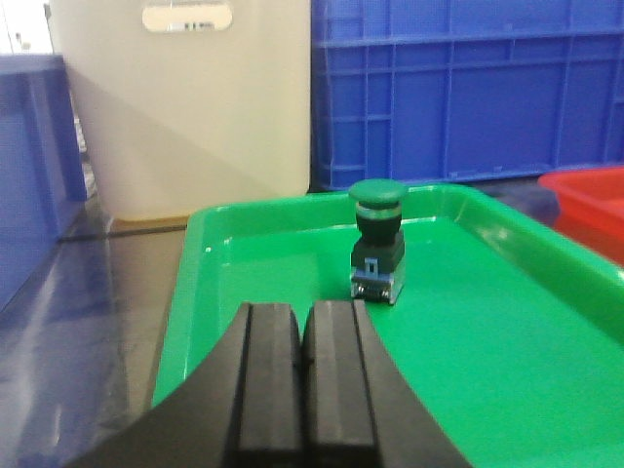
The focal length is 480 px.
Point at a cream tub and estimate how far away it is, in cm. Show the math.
Pixel: (186, 97)
Edges: (76, 110), (309, 110)
Apparent size = 309 − 76 = 233 px
True size ≈ 22.1 cm
Depth = focal length × true size / apparent size = 480 × 22.1 / 233 = 45.5 cm
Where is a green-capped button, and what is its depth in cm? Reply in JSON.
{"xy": [377, 239], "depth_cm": 30.0}
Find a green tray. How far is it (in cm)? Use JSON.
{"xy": [507, 341], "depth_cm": 26.7}
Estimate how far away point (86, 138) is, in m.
0.467
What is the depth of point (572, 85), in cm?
54.3
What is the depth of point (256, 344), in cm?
9.2
